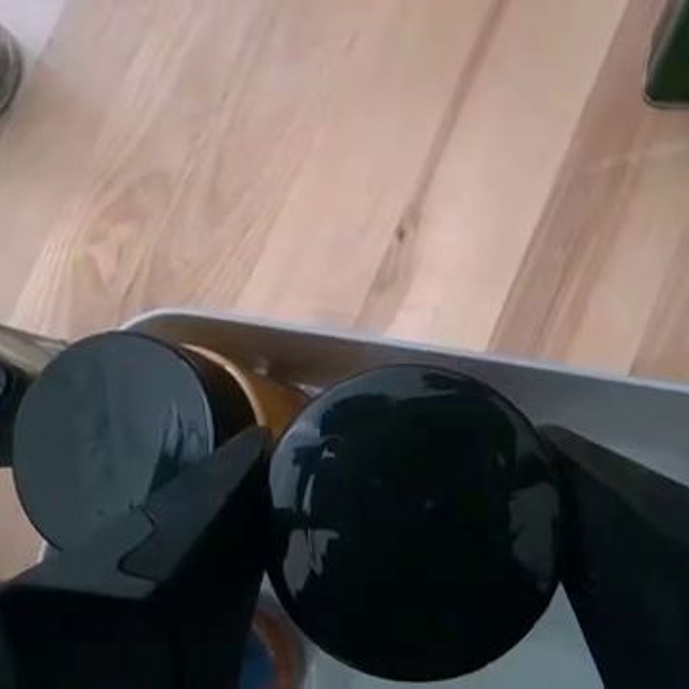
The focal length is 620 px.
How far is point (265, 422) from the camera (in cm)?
13.1
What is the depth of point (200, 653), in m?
0.069
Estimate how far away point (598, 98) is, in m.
0.225
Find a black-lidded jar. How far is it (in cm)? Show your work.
Location: (412, 462)
Endpoints: (277, 520), (560, 525)
Apparent size = sqrt((560 - 277)^2 + (525 - 520)^2) = 283 px
Actual size ≈ 3.8 cm
Distance from the camera = focal length * actual size / apparent size = 620 * 3.8 / 283 = 8.3 cm
